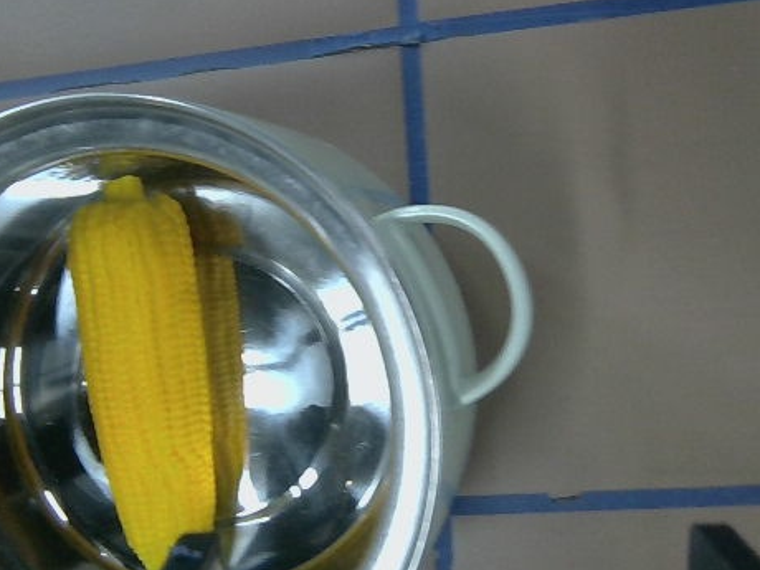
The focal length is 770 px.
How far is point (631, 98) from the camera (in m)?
0.364
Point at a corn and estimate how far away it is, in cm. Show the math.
Position in the image: (161, 390)
Opposite edges: (88, 385), (240, 361)
Size in pixels = √((240 - 88)² + (385 - 361)²) = 154 px
Real size ≈ 6.7 cm
Depth = focal length · real size / size in pixels = 770 · 6.7 / 154 = 33.5 cm
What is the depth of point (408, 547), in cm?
25.6
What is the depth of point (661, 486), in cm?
37.1
